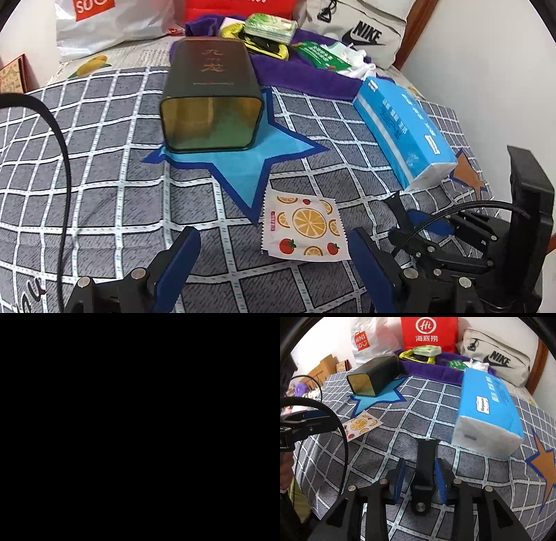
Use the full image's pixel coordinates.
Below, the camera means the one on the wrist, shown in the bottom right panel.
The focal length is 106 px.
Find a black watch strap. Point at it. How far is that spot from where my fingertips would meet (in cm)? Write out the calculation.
Where the fingertips would meet: at (420, 462), depth ≈ 12.9 cm
Black watch strap: at (425, 472), depth ≈ 11.4 cm
Forward = object depth - fingertip depth = 11.4 - 12.9 = -1.5 cm
Right of the fingertips ≈ 0.4 cm
Down from the fingertips ≈ 0.7 cm
Total distance = √(forward² + right² + down²) = √((-1.5)² + 0.4² + 0.7²) = 1.7 cm
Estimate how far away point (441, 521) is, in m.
0.080
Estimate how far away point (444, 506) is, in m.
0.091
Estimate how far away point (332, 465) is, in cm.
11.3
